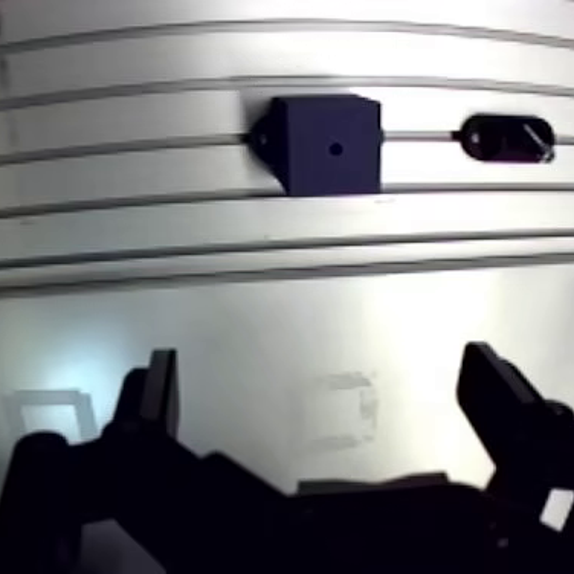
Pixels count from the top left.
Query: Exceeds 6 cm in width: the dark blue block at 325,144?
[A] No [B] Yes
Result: B
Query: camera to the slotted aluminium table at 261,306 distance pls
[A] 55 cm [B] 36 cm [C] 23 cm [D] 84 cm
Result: A
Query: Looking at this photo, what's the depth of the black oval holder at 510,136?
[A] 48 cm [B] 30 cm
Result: A
